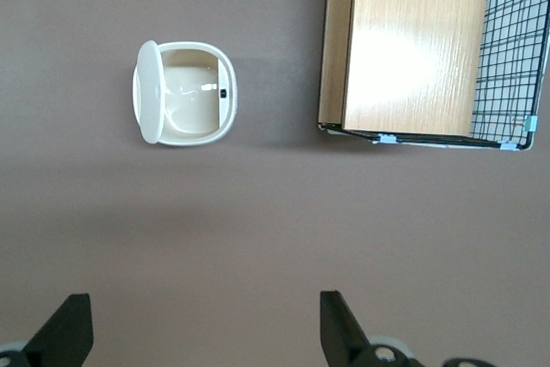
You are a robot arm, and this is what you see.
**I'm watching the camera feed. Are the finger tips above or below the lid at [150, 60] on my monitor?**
below

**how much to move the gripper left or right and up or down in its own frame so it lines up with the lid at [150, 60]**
left by 9.5 cm; up by 12.9 cm

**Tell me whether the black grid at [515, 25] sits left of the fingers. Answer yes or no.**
no

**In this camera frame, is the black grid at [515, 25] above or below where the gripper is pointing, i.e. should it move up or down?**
up

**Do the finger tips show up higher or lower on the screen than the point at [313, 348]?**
higher

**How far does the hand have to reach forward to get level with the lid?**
34.2 cm

